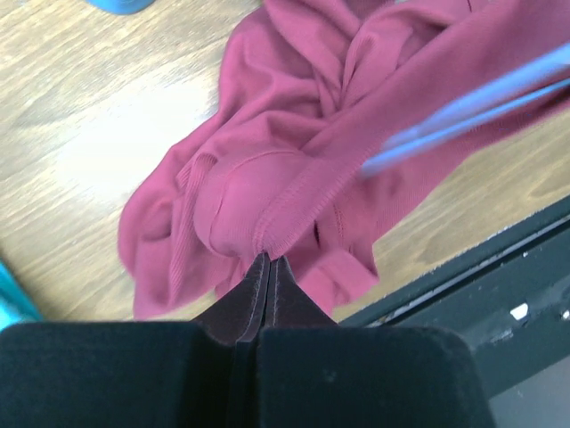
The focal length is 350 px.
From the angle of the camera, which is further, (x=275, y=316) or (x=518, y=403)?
(x=518, y=403)

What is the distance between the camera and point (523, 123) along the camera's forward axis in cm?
21.7

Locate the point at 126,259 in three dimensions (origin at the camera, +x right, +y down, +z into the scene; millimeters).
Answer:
(-112, 29, 242)

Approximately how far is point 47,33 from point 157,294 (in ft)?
0.585

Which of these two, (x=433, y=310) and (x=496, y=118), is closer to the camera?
(x=496, y=118)

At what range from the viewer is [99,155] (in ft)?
0.785

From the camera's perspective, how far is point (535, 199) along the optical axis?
0.948 feet

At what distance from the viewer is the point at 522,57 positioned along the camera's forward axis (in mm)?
197

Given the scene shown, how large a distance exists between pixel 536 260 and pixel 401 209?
157 mm

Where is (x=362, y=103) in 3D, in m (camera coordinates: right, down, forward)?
(0.045, -0.068, 0.207)

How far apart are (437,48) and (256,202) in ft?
0.459

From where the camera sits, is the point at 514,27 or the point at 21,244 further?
the point at 21,244

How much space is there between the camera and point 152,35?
0.737 ft

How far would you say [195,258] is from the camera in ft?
0.731

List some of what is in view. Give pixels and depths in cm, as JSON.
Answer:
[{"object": "blurred bar", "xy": [472, 104], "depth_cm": 20.6}]

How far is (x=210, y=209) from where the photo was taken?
0.187 metres

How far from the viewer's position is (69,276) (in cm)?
25.7

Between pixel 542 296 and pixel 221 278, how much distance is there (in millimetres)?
290
